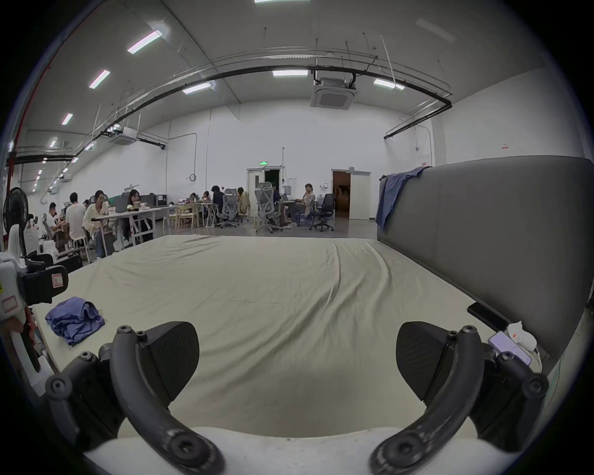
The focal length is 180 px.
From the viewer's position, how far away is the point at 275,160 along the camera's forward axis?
22.096 ft

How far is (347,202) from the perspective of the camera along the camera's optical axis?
725.7 cm

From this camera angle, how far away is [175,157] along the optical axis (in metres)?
6.658

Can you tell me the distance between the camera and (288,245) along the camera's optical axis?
1.165 meters

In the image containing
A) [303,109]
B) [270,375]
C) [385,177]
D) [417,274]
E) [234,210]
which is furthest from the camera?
[303,109]

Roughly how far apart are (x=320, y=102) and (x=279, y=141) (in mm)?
3375

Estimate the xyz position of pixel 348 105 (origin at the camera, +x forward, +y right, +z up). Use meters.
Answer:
(3.488, 1.286, 3.314)

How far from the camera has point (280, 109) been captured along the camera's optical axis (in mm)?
6187

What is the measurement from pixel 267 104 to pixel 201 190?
15.793ft

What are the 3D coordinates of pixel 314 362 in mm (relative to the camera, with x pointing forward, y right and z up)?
(292, 35, -248)

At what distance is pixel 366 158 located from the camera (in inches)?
258.98

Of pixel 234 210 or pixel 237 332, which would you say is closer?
pixel 237 332

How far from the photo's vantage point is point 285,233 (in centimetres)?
413.0

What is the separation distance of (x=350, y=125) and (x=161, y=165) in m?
9.270

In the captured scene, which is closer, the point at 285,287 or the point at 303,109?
the point at 285,287

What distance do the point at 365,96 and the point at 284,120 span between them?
3.547 metres

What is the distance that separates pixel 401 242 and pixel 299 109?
24.837 feet

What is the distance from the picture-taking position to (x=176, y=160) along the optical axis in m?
6.691

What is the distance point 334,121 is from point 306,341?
797.6cm

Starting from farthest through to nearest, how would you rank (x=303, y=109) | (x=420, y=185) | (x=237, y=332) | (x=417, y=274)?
(x=303, y=109), (x=420, y=185), (x=417, y=274), (x=237, y=332)

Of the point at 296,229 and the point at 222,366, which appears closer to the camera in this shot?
the point at 222,366

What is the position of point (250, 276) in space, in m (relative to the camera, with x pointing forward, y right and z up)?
(0.688, -0.188, -0.156)

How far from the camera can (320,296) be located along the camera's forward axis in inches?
21.53
